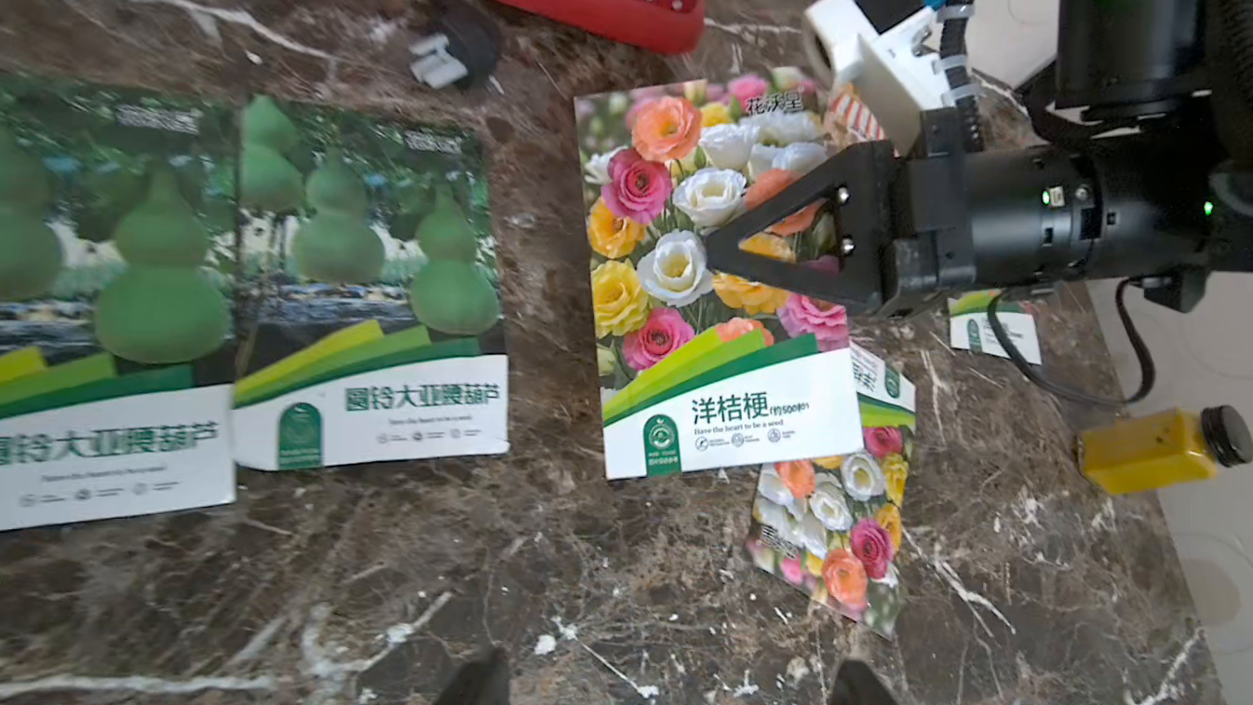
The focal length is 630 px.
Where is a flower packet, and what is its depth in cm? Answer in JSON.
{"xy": [726, 379], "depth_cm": 28.6}
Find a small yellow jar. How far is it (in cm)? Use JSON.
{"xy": [1161, 449], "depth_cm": 48.7}
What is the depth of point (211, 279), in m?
0.265
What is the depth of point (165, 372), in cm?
24.6
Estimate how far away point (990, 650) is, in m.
0.419
